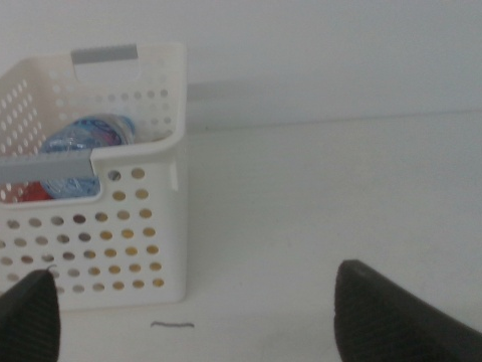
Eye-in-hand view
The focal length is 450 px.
The estimated depth of the white basket near <77, 255> from the camera is 12.9 inches.
Taken left-right from the claw, the white basket near <77, 255> is located 3.2 inches to the left.
